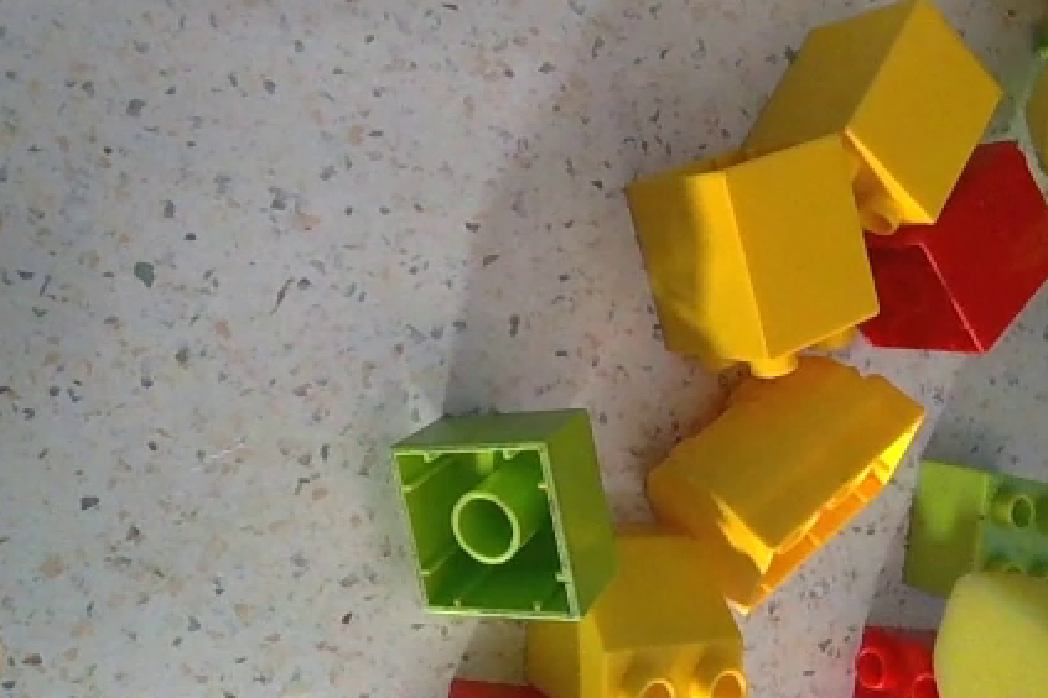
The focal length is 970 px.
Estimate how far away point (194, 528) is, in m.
0.170
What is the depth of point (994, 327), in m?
0.210
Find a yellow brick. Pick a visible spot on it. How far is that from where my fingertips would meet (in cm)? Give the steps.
Where the fingertips would meet: at (461, 619), depth ≈ 9.3 cm
Yellow brick: at (890, 80), depth ≈ 19.8 cm
Ahead = object depth - fingertip depth = 19.8 - 9.3 = 10.5 cm
Right of the fingertips ≈ 9.0 cm
Down from the fingertips ≈ -7.3 cm
Distance = √(ahead² + right² + down²) = √(10.5² + 9.0² + (-7.3)²) = 15.6 cm
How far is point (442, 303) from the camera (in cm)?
19.0
